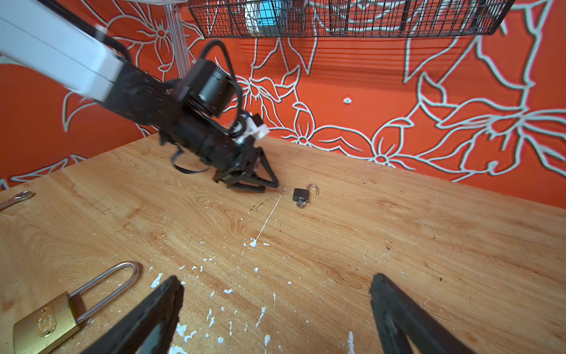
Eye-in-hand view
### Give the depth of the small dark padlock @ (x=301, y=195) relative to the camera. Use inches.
15.9 inches.

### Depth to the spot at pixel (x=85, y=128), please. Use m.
0.576 meters.

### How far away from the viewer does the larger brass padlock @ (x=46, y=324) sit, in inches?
8.6 inches.

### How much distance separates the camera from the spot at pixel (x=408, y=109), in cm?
46.4 centimeters.

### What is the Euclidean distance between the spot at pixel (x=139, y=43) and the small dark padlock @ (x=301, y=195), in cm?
69.7 centimeters.

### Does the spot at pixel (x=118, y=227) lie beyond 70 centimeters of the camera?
Nope.

